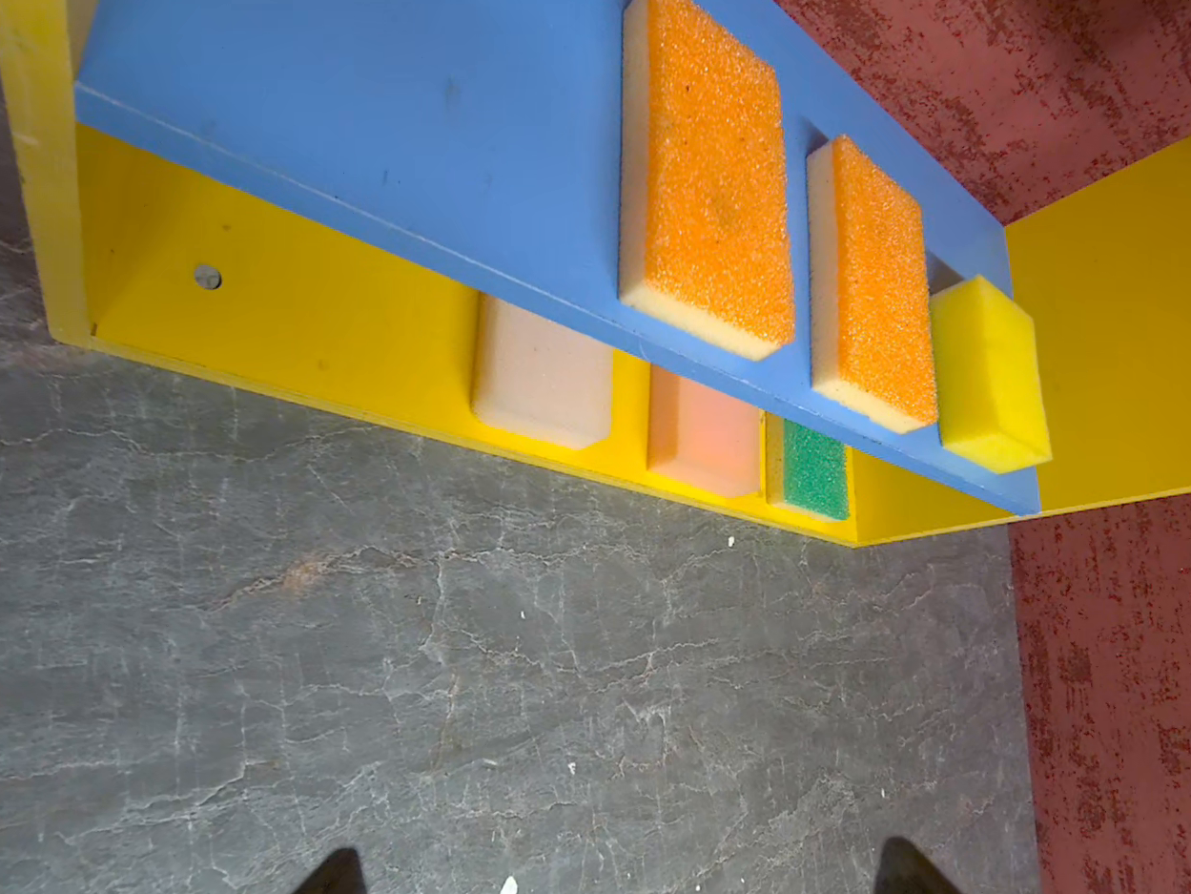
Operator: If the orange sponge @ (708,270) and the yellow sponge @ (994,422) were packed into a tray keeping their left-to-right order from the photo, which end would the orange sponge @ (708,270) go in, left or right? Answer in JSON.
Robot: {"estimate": "left"}
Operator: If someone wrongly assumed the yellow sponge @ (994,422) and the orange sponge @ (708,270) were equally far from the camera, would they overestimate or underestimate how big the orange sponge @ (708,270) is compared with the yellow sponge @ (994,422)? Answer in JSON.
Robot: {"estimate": "overestimate"}
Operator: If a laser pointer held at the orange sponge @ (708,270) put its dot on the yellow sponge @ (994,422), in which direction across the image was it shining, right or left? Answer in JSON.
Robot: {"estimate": "right"}
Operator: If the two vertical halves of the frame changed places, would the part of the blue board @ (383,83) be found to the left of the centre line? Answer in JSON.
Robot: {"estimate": "no"}
